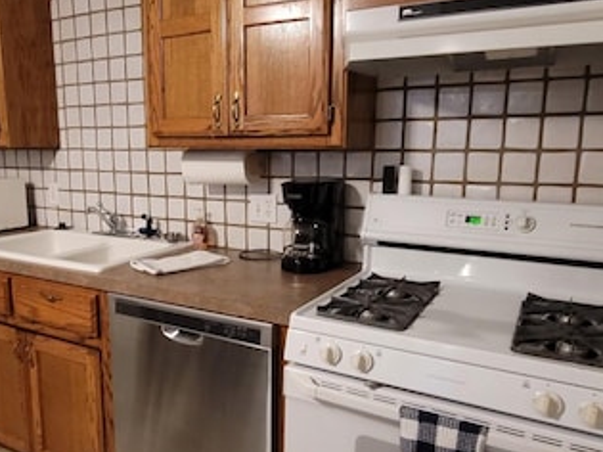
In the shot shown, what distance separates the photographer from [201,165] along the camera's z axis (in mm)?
1998

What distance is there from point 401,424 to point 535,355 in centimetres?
32

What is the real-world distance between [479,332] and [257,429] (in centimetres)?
67

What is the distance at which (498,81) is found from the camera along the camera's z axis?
169 centimetres

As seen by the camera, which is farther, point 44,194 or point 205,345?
point 44,194

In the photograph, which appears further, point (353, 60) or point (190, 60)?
point (190, 60)

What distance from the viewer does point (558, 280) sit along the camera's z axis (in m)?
1.53

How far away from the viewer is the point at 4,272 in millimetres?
1896

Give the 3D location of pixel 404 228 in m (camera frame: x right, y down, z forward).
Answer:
(0.32, 0.01, 1.69)

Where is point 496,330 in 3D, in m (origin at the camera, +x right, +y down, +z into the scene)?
(0.45, 0.25, 1.25)

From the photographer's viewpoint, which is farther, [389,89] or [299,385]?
[389,89]

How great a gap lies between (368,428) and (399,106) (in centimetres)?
108

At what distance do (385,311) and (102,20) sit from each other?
192 cm

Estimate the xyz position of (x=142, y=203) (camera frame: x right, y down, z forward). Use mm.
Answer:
(-769, -104, 2382)

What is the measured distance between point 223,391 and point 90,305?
58cm

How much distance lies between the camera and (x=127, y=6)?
2244mm

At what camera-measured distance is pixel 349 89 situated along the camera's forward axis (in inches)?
64.0

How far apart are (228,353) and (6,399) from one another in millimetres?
1228

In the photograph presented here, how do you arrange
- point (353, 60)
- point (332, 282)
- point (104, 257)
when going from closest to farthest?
point (353, 60), point (332, 282), point (104, 257)

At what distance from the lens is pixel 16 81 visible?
234 centimetres

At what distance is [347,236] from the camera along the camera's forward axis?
1948mm

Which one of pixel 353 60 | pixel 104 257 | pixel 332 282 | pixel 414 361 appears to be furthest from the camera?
pixel 104 257

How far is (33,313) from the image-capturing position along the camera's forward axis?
1850 mm
